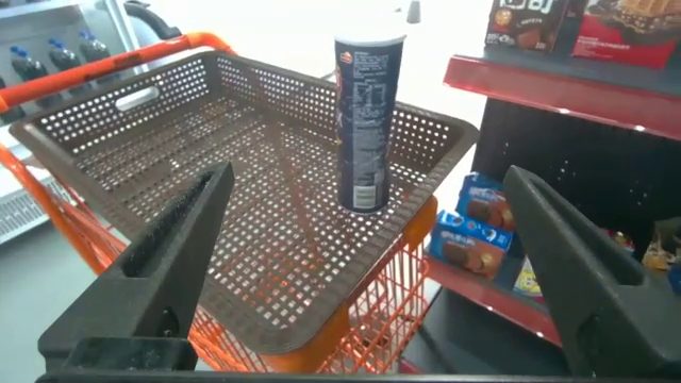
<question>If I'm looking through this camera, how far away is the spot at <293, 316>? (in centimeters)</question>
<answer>33.1 cm</answer>
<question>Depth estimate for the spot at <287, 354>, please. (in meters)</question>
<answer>0.243 m</answer>
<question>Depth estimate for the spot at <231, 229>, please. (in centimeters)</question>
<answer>41.8 cm</answer>
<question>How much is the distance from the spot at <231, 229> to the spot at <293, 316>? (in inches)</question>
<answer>5.6 in</answer>
